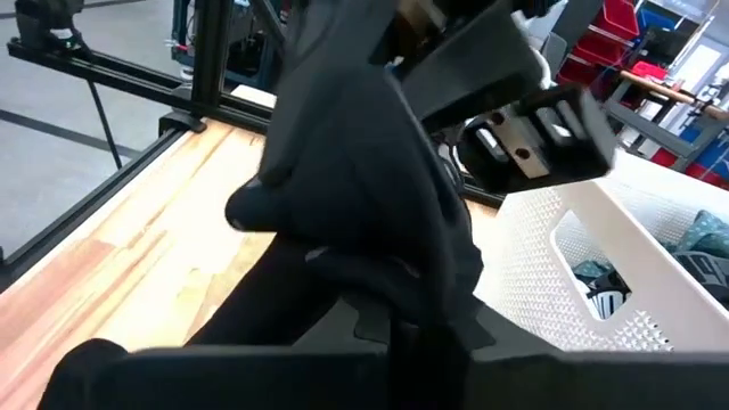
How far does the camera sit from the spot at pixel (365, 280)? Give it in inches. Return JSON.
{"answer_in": 3.4}

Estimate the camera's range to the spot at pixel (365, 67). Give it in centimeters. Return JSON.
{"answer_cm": 8.7}

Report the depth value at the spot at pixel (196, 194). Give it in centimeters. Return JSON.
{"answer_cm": 43.7}

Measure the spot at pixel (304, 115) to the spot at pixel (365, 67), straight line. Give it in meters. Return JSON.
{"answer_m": 0.018}

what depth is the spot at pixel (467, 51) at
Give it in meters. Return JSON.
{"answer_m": 0.106}

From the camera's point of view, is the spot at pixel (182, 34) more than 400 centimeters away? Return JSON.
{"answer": false}

